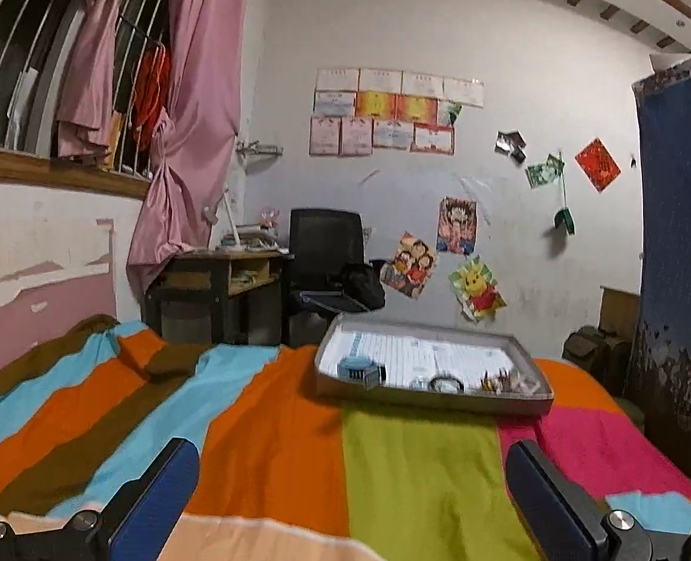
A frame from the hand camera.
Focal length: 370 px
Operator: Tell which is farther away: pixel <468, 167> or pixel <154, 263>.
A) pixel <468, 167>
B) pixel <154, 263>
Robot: A
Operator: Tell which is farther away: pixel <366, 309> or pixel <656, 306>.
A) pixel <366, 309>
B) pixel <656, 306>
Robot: A
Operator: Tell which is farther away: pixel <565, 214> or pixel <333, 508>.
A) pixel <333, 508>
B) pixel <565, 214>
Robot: B
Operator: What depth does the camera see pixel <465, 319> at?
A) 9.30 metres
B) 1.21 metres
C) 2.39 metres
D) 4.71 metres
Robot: C
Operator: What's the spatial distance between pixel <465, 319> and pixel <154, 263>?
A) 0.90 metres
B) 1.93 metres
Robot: B
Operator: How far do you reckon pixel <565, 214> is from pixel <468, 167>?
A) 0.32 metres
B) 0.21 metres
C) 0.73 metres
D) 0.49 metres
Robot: C
